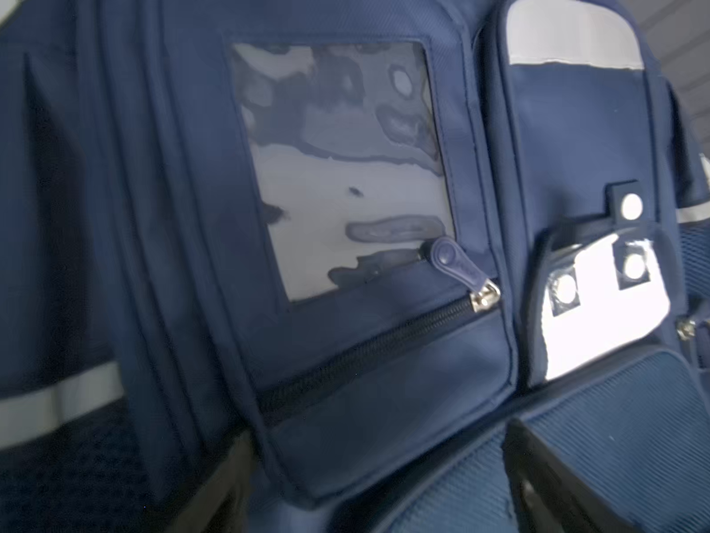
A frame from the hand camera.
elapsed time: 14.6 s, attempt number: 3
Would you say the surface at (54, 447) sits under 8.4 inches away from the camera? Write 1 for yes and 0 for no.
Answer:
1
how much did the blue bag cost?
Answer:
i can't tell the price of the bag from a photo.
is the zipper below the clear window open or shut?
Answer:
it looks shut
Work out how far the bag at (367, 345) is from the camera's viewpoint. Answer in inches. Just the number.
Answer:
4.3
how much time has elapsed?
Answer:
14.6 seconds have elapsed.
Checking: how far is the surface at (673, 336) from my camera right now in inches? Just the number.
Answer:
7.2
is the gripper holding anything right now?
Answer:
it doesn't look like it's gripping anything, though its dark fingertips are right over the blue fabric at the bottom of the view.
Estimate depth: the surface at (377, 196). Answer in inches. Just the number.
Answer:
4.6
